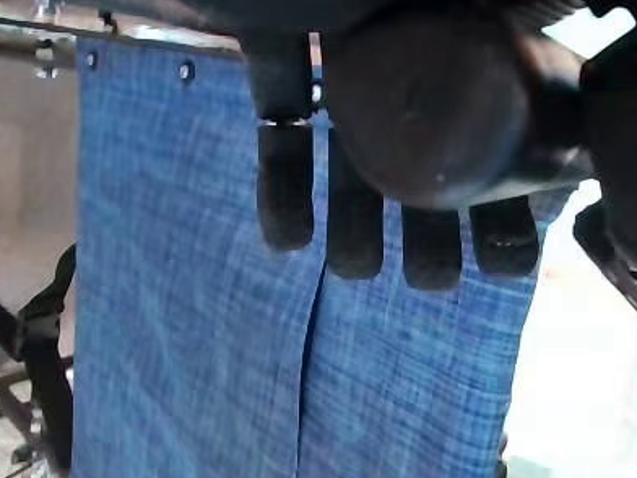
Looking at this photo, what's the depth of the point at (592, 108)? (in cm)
Around 5.8 centimetres.
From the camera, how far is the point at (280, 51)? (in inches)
Maybe 4.2 inches.
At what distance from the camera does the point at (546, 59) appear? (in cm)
The camera is 6.0 centimetres from the point at (546, 59).
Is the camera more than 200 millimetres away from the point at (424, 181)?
no
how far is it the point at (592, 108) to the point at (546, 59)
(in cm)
That's roughly 0.9 centimetres.
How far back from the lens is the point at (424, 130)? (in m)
About 0.069 metres.
